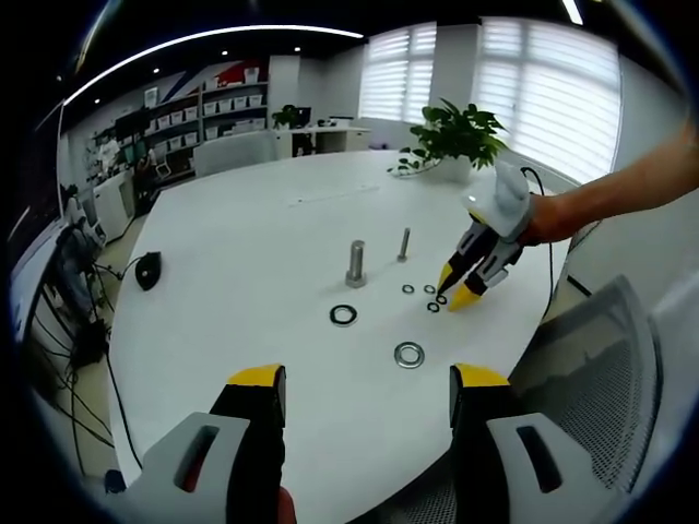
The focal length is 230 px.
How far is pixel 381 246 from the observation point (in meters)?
0.433

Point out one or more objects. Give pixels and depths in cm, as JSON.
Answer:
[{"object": "small washers", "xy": [434, 306], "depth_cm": 31.7}]

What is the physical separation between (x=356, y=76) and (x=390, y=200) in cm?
448.7

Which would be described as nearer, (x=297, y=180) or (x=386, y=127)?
(x=297, y=180)

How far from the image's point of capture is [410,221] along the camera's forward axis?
20.74 inches

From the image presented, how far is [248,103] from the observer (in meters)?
3.253

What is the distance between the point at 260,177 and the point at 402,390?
85.1 centimetres

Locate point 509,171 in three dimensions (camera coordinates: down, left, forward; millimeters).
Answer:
(-97, -151, 186)

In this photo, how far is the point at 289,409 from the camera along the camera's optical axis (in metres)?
0.189

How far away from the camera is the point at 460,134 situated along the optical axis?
2.479 feet

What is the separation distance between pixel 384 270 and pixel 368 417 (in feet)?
0.768

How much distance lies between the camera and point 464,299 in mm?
285

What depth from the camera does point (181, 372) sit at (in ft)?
0.632

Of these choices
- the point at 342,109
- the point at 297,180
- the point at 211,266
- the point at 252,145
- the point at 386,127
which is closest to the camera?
the point at 211,266

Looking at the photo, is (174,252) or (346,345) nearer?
(346,345)

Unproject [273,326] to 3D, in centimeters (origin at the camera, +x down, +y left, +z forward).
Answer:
(7.6, 11.0, 27.0)

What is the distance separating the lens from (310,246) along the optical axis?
16.44 inches

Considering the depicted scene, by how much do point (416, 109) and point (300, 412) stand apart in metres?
3.778
